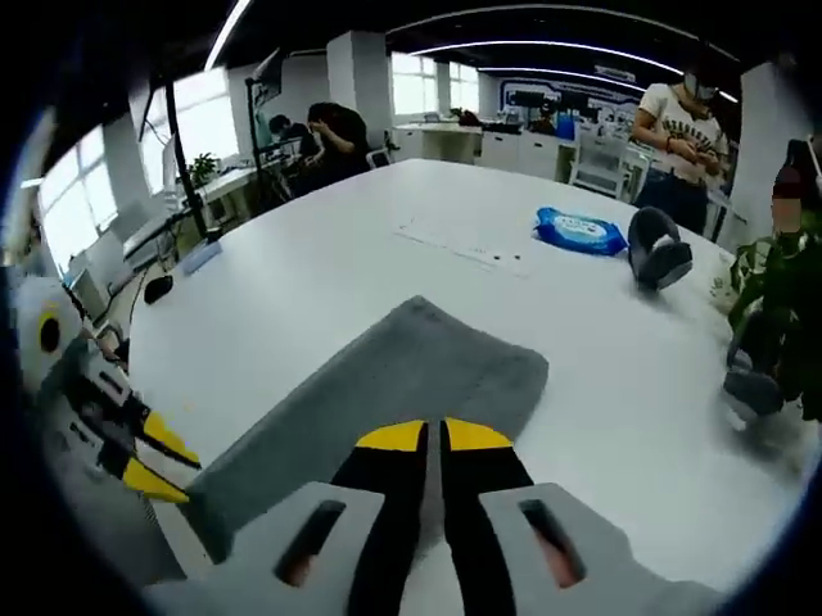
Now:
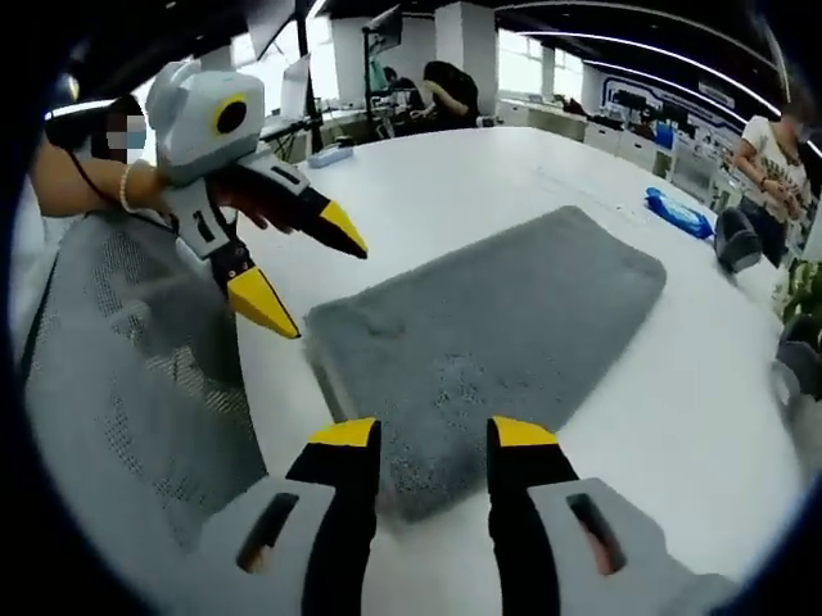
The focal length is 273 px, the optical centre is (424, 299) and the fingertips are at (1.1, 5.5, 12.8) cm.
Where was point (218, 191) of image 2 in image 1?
[79, 402]
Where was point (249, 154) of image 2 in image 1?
[85, 352]
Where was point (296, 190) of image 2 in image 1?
[120, 401]
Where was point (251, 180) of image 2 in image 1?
[90, 388]
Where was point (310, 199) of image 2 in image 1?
[134, 406]
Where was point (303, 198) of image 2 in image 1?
[128, 405]
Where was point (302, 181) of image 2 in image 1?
[124, 389]
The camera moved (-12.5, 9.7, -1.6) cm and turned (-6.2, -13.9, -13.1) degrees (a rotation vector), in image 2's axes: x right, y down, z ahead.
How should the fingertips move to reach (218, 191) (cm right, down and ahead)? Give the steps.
In image 1: (79, 402)
Lens distortion: too large to triangulate
Estimated depth ≈ 14.9 cm
Right of the camera ≈ -15.4 cm
Down from the camera ≈ -8.1 cm
From the fingertips = (right, down, depth) - fingertips = (-15.4, -8.1, 14.9) - (1.1, 5.5, 12.8) = (-16.5, -13.6, 2.1) cm
Between the fingers? no
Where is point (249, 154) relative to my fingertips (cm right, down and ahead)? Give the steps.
In image 1: (85, 352)
Lens distortion: too large to triangulate
Estimated depth ≈ 15.0 cm
Right of the camera ≈ -13.0 cm
Down from the camera ≈ -10.8 cm
From the fingertips = (right, down, depth) - fingertips = (-13.0, -10.8, 15.0) - (1.1, 5.5, 12.8) = (-14.1, -16.3, 2.2) cm
Between the fingers? no
